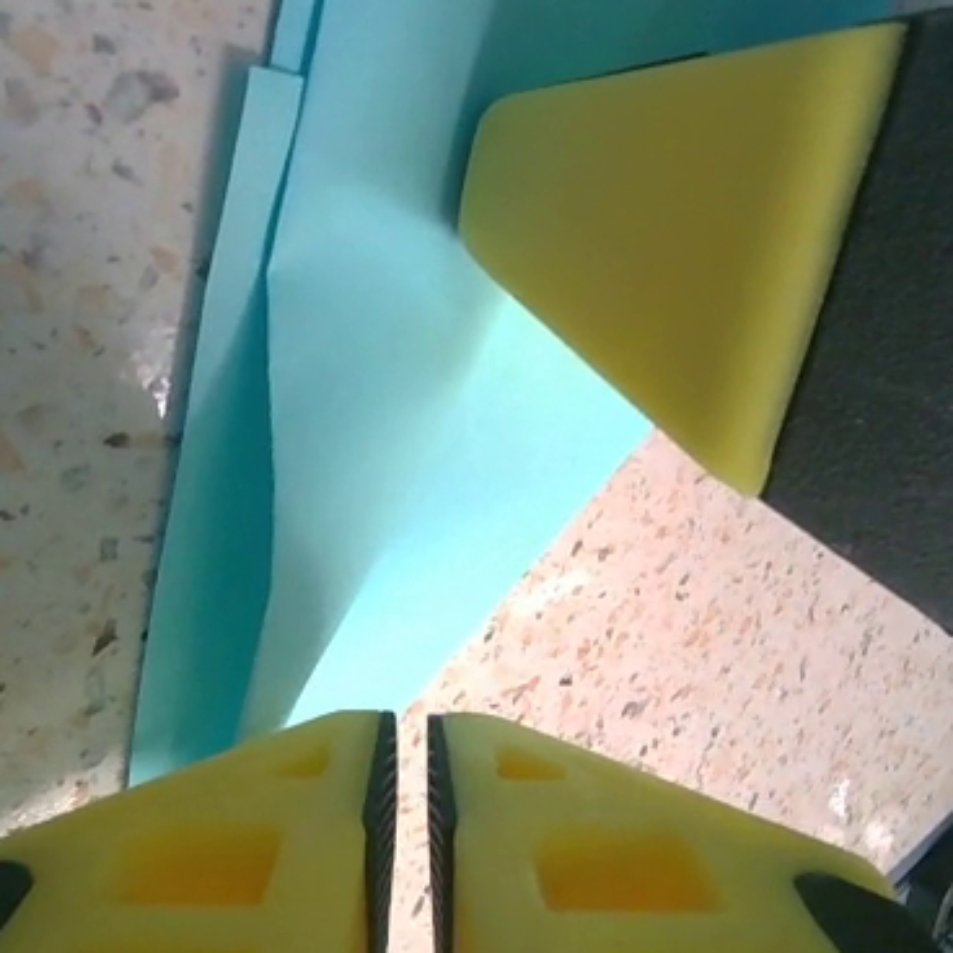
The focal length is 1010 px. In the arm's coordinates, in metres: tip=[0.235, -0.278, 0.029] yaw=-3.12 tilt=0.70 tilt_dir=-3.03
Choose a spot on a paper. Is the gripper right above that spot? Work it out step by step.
Paper: at (426, 389)
Going straight down, the gripper lands at: (294, 652)
Error right in the image ≈ 0.018 m
Error up in the image ≈ 0.026 m
Image right, in the arm's axes = (cos(yaw), sin(yaw)) = (cos(-3.12), sin(-3.12)) = (-1.000, -0.022)
Image up, in the arm's axes = (-sin(yaw), cos(yaw)) = (0.022, -1.000)
Move = error right * image right + error up * image up = 0.018 * (-1.000, -0.022) + 0.026 * (0.022, -1.000) = (-0.017, -0.026) m
Goal = tip + move = (0.235, -0.278) + (-0.017, -0.026) = (0.218, -0.304) m
Distance to move = sqrt((-0.017)^2 + (-0.026)^2) = 0.031 m
Lined up (within 0.02 m)? 0.031 >= 0.02, so no
